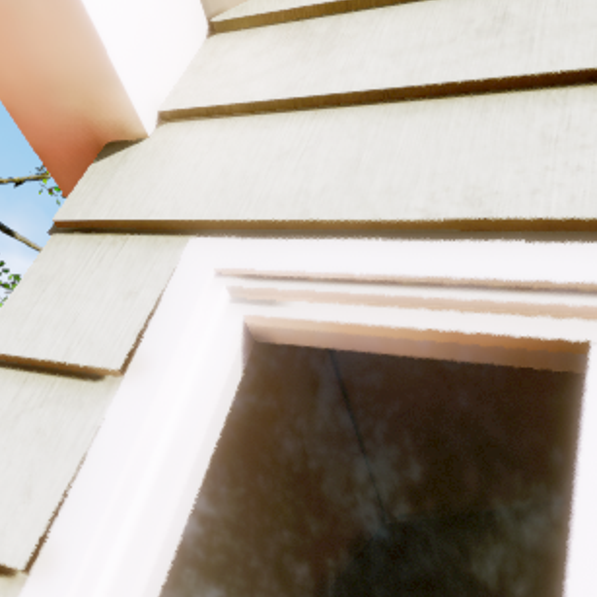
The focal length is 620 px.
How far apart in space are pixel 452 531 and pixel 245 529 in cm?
376

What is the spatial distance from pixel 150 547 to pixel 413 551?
483 cm

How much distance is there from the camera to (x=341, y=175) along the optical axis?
854 mm

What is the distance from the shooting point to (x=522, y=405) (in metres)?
2.86

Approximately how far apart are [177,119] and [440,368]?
1.60 metres

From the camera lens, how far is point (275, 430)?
1.64 m

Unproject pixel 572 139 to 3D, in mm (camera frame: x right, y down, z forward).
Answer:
(304, -174, 801)

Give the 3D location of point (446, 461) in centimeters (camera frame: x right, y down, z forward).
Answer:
(67, 77, 295)

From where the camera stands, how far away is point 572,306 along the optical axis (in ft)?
2.21

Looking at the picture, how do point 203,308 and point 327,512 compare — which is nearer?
point 203,308

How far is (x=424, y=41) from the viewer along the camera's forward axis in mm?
1001

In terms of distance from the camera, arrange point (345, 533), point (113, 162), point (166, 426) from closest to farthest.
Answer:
point (166, 426) → point (113, 162) → point (345, 533)

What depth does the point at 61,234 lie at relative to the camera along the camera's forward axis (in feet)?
3.11

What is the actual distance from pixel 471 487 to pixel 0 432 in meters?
2.97

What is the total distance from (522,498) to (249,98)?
10.9 feet

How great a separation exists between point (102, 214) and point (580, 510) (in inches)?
28.3

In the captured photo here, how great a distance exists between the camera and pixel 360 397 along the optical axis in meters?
2.29

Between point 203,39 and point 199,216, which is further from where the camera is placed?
point 203,39

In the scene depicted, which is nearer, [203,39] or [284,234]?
[284,234]

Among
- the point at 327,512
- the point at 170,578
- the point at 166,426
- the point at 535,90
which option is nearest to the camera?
the point at 166,426

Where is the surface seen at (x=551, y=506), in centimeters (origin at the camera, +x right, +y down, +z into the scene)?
(164, 141, 428)

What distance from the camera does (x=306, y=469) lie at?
1910 mm

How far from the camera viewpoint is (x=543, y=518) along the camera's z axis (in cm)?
446
